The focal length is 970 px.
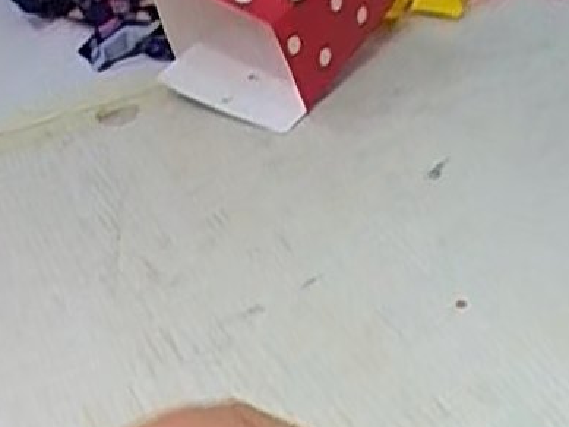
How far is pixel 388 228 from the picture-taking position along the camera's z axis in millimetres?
482

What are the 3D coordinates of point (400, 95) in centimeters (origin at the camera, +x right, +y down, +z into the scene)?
(7.0, -7.1, 59.1)

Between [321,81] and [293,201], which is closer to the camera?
[293,201]

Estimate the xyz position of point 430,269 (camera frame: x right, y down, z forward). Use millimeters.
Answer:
(68, 26, 459)

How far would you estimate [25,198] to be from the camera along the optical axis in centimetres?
52.3

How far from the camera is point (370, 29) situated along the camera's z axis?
0.619m

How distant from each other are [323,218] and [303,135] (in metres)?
0.088

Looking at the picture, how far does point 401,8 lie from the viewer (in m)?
0.678

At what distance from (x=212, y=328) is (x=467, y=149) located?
0.191 m

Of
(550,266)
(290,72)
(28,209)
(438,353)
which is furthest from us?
(290,72)

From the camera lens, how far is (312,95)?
59.1cm

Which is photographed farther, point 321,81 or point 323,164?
point 321,81

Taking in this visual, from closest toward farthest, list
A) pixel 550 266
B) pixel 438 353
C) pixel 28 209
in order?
pixel 438 353 → pixel 550 266 → pixel 28 209

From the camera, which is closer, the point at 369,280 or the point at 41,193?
the point at 369,280

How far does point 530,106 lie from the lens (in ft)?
1.883

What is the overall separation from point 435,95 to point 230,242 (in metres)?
0.178

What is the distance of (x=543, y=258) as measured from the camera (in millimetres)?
471

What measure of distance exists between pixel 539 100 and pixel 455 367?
0.224m

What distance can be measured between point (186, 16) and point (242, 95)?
6.3cm

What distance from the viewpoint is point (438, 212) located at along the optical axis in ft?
1.630

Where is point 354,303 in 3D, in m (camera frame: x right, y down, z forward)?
(0.032, 0.041, 0.448)

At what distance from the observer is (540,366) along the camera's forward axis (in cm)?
40.9

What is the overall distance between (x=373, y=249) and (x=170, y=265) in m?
0.100
